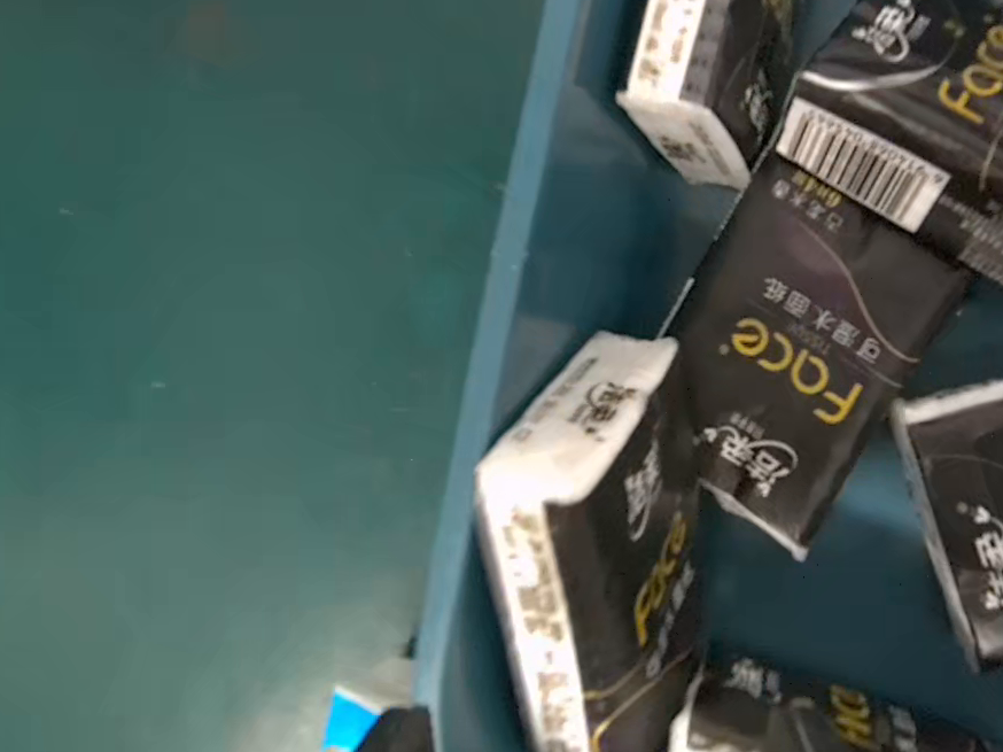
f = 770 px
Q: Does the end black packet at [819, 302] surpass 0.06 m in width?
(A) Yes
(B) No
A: (B) No
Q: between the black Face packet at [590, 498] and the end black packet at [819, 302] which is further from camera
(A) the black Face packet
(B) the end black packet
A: (B) the end black packet
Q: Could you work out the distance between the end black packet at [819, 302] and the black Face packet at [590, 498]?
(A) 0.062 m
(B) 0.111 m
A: (A) 0.062 m
